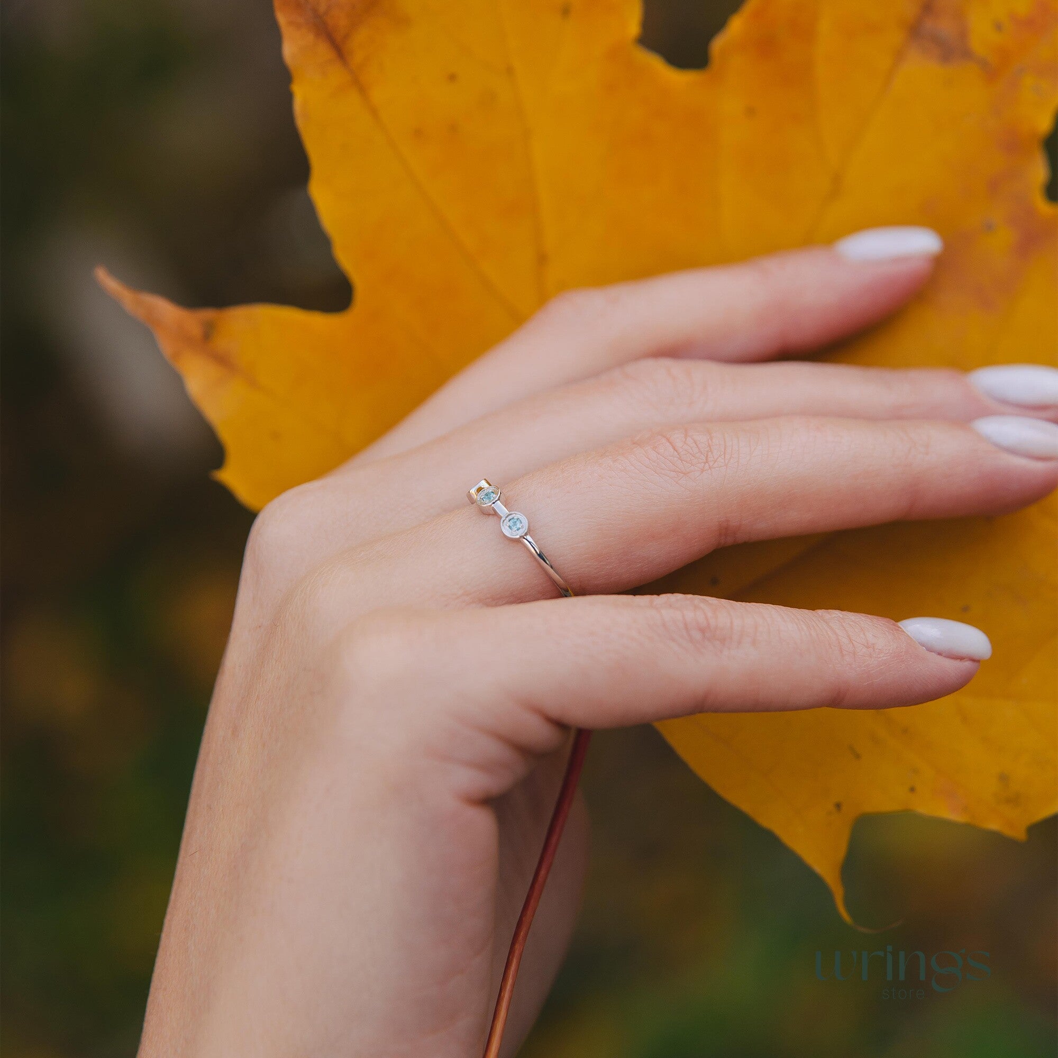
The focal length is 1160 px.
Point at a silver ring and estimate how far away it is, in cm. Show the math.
Position in the image: (513, 527)
Opposite edges: (476, 484), (572, 594)
Apparent size = sqrt((572 - 476)^2 + (594 - 484)^2) = 146 px
Physical size: about 1.7 cm
Distance = focal length * physical size / apparent size = 1160 * 1.7 / 146 = 13.5 cm
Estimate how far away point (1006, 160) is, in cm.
14.4
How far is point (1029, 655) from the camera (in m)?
0.143
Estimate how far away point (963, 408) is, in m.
0.146
